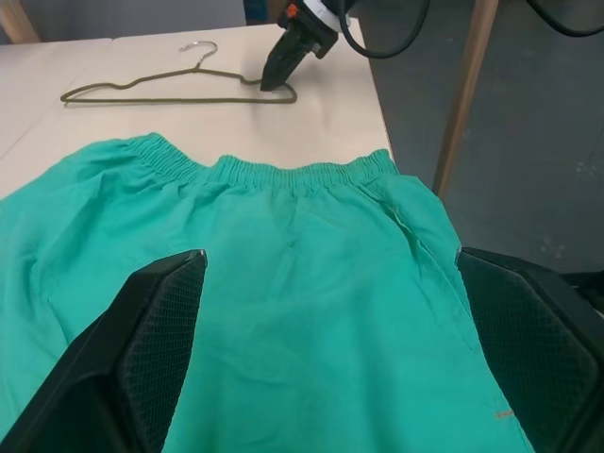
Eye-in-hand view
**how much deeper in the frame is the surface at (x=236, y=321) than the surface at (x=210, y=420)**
30 millimetres

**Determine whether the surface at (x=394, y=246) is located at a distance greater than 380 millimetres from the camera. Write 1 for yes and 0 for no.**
0

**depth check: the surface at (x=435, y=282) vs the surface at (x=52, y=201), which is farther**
The surface at (x=52, y=201)

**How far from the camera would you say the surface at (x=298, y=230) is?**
253 millimetres

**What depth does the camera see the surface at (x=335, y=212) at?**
264 millimetres

